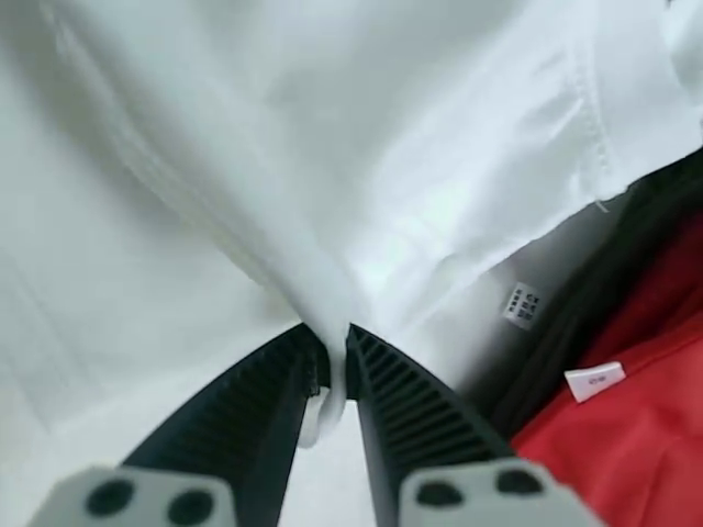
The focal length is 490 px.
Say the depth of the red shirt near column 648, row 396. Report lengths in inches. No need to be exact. Estimated at 6 inches.
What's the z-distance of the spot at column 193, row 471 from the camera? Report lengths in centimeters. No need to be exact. The spot at column 193, row 471 sits about 8 centimeters away.
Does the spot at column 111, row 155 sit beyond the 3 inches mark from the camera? Yes
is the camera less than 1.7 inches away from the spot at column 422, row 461 No
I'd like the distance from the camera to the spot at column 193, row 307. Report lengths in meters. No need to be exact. The camera is 0.14 meters from the spot at column 193, row 307.
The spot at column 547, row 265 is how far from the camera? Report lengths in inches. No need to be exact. The depth is 7 inches.
